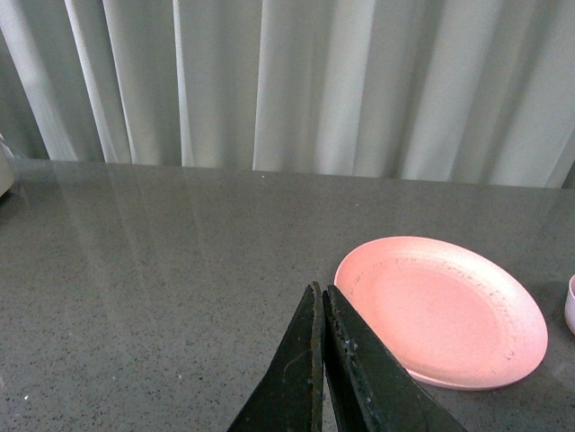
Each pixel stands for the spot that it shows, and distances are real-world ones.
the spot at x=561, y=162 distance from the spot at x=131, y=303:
0.79 m
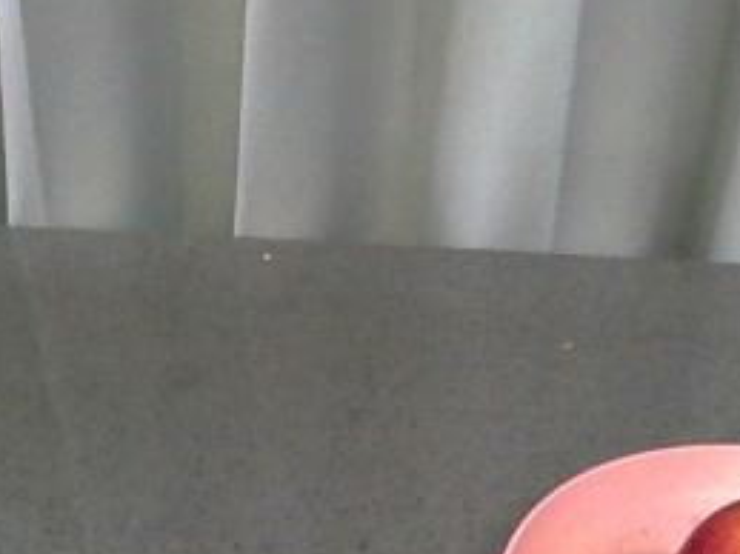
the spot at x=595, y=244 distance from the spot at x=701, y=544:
0.38 m
